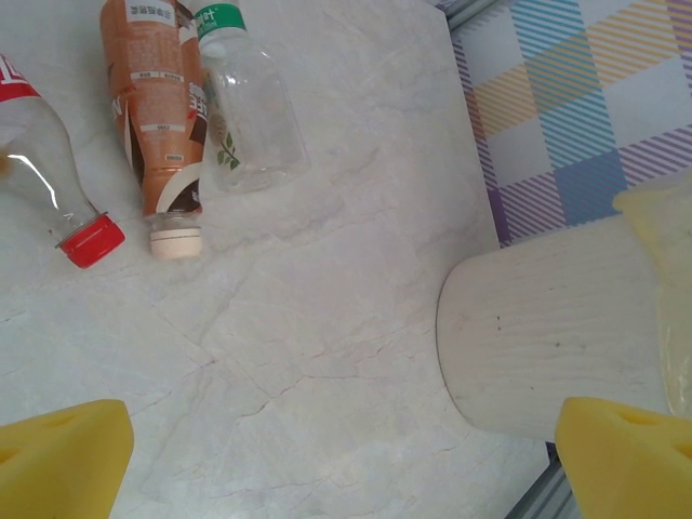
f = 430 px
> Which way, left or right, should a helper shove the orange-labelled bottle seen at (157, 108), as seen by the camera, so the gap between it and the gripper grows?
Left
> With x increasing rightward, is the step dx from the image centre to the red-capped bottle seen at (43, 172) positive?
No
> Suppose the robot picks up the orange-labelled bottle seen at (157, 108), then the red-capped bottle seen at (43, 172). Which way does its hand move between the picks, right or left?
Left
